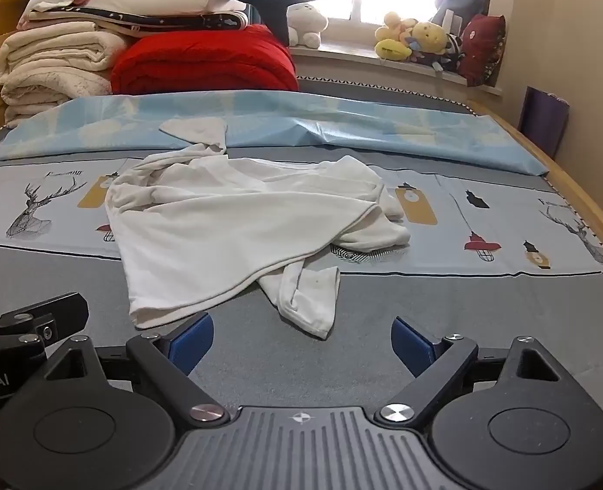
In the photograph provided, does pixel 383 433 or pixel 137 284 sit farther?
pixel 137 284

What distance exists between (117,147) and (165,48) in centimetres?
32.7

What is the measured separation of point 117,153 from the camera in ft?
2.288

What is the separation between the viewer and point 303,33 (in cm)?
124.1

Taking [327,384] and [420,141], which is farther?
[420,141]

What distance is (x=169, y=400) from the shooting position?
61 mm

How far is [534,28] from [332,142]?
4.170 feet

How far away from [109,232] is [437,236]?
55.7 centimetres

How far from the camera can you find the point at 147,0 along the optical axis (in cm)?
74.1

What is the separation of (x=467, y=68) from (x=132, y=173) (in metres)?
1.471

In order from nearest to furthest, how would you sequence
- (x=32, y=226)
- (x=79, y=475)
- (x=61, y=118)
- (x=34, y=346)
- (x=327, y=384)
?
(x=79, y=475) → (x=34, y=346) → (x=327, y=384) → (x=32, y=226) → (x=61, y=118)

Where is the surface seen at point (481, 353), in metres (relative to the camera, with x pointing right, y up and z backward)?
(0.055, -0.033, -0.085)

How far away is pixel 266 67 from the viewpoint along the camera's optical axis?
2.714 feet

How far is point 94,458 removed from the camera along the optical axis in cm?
3.8

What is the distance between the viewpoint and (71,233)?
18.32 inches

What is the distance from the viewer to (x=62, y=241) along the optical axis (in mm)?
448

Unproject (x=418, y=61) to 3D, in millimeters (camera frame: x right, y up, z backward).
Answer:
(552, 862, -1289)

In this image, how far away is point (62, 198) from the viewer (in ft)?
1.781

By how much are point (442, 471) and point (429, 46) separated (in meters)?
1.634

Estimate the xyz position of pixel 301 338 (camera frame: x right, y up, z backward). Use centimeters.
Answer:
(0.1, -10.7, -36.2)

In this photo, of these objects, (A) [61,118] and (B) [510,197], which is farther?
(A) [61,118]

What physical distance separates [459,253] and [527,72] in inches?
50.16

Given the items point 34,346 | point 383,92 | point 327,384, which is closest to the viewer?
point 34,346
